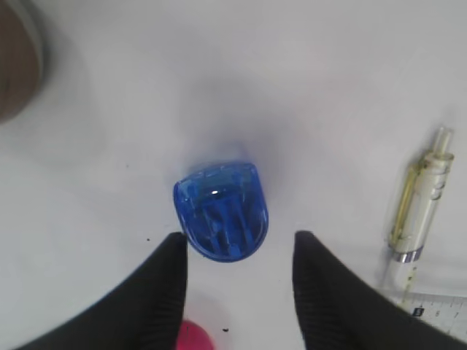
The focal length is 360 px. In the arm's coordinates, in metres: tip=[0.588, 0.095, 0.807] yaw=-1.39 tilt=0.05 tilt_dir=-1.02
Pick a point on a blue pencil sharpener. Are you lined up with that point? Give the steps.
Blue pencil sharpener: pixel (220, 210)
Spot straight below the gripper: (236, 217)
Gap right in the image ≈ -0.007 m
Gap up in the image ≈ 0.002 m
Image right, in the arm's axes = (cos(yaw), sin(yaw)) = (cos(-1.39), sin(-1.39)) = (0.180, -0.984)
Image up, in the arm's axes = (-sin(yaw), cos(yaw)) = (0.984, 0.180)
Move = gap right × image right + gap up × image up = -0.007 × (0.180, -0.984) + 0.002 × (0.984, 0.180) = (0.001, 0.007) m
Target = tip + move = (0.588, 0.095) + (0.001, 0.007) = (0.589, 0.102) m
Distance to move = √(0.001² + 0.007²) = 0.007 m
Lined up (within 0.02 m)? 0.007 < 0.02, so yes
